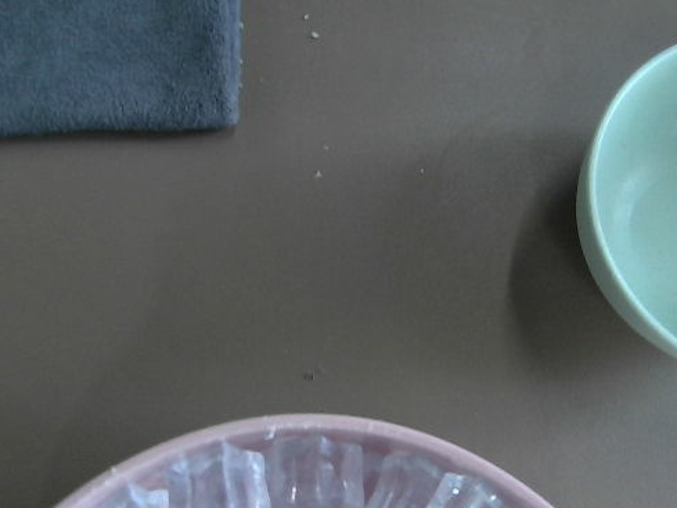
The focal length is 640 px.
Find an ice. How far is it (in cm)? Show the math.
Pixel: (218, 486)
Edges: (170, 505), (265, 474)
Size in the image = √((265 − 170)² + (505 − 474)²) = 100 px
Real size ≈ 2.8 cm
Depth = focal length × real size / size in the image = 640 × 2.8 / 100 = 17.9 cm
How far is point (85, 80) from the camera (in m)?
0.278
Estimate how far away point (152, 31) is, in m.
0.285
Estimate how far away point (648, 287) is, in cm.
27.6
